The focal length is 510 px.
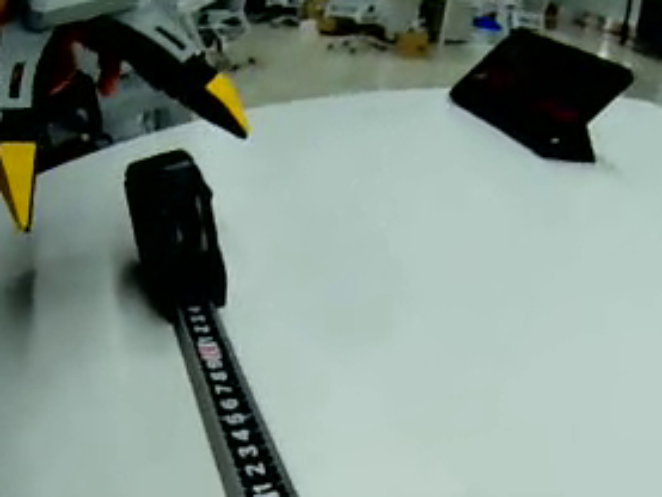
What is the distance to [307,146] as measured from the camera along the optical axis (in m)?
0.505

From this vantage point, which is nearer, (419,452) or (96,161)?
(419,452)

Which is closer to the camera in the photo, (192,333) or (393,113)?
(192,333)

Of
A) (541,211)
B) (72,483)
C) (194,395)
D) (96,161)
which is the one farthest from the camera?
(96,161)

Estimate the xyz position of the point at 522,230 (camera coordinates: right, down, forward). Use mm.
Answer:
(137, -19, 354)

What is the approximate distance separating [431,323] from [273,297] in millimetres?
92

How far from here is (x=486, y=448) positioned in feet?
0.667

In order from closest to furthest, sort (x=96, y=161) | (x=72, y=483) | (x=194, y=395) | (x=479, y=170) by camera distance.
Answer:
(x=72, y=483) < (x=194, y=395) < (x=479, y=170) < (x=96, y=161)

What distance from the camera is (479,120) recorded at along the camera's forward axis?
575 mm

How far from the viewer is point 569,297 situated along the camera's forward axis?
292 millimetres

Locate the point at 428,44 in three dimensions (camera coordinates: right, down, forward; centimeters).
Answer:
(79.2, -179.2, 404.1)

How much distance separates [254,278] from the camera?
31.2 cm

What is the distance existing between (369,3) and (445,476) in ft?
14.958

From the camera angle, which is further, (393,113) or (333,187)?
(393,113)

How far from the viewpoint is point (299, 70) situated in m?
3.553

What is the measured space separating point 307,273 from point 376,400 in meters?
0.106

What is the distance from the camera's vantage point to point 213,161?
0.512 metres

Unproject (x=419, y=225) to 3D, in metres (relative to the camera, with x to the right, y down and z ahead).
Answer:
(0.061, -0.017, 0.356)

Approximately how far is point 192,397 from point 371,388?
0.088m

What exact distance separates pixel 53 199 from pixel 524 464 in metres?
0.511

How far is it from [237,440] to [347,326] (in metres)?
0.091

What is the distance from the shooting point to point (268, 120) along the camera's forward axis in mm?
612

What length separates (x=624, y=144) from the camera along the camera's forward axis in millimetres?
542
